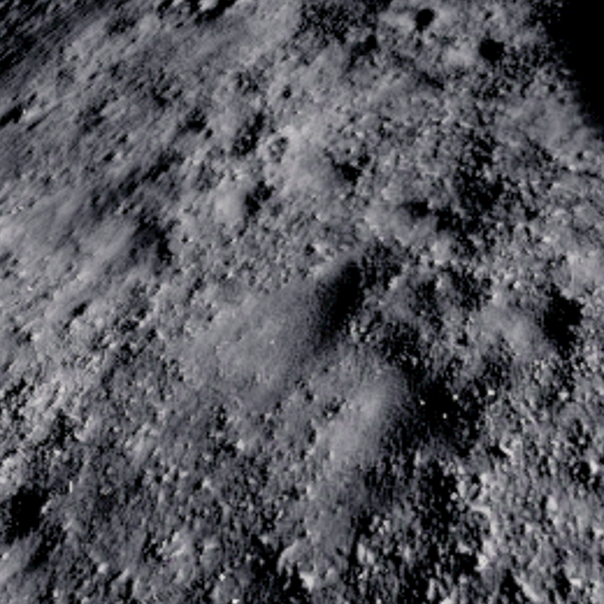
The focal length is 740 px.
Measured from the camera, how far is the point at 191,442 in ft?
19.0

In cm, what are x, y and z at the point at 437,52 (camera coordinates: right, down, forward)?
(196, -354, 1030)

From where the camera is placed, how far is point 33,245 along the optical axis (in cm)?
911

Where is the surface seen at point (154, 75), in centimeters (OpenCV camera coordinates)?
(-218, -356, 1238)

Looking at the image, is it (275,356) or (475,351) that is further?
(275,356)

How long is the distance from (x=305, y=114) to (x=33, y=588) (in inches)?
252

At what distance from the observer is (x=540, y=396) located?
4887 mm

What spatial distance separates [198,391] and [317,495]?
64.4 inches

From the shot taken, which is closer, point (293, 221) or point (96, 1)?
point (293, 221)

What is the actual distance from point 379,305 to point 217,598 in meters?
2.61

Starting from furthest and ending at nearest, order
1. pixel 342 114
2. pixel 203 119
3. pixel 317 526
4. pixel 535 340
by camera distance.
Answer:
pixel 203 119, pixel 342 114, pixel 535 340, pixel 317 526

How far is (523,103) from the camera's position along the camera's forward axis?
27.6 feet

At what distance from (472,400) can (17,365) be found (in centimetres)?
423

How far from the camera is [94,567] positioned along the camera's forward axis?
528 cm

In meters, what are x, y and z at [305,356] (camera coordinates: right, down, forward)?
(0.07, 0.43, 6.06)

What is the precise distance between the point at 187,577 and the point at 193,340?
230 cm

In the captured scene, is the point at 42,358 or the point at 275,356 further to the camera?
the point at 42,358

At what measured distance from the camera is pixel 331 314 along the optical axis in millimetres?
6387

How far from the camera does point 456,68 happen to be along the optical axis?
9.75 metres

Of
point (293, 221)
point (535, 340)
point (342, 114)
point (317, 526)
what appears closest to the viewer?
point (317, 526)

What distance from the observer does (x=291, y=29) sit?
1238 centimetres

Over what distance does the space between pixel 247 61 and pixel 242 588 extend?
29.1ft

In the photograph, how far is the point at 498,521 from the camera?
4.27m
